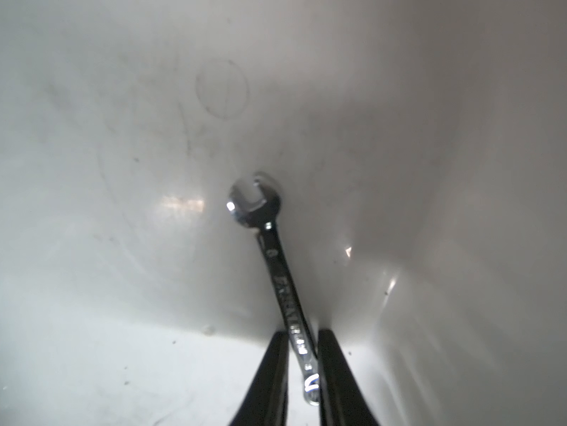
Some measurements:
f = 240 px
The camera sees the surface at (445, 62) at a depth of five centimetres.
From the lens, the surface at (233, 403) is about seven centimetres away.
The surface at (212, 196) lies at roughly six centimetres from the camera.
